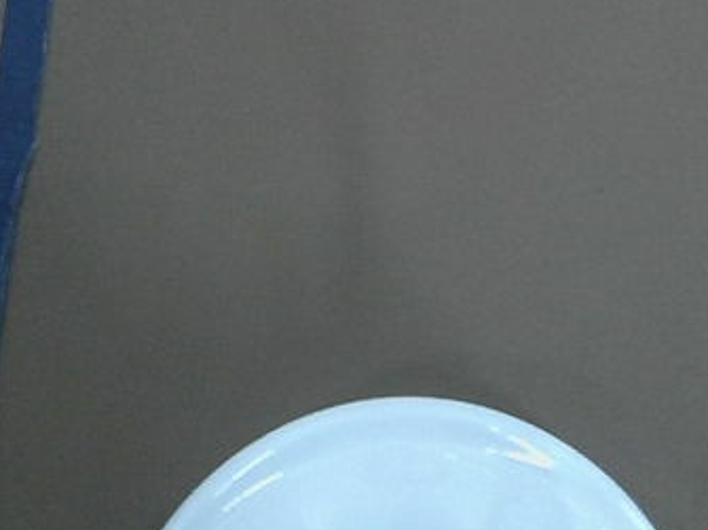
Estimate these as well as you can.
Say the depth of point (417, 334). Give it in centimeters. 20.0 cm
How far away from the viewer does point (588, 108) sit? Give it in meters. 0.202 m
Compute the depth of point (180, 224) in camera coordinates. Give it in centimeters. 20.1 cm
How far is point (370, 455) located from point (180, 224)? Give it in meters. 0.060 m
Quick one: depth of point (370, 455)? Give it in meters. 0.192 m
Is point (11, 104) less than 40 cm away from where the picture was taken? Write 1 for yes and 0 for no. 1
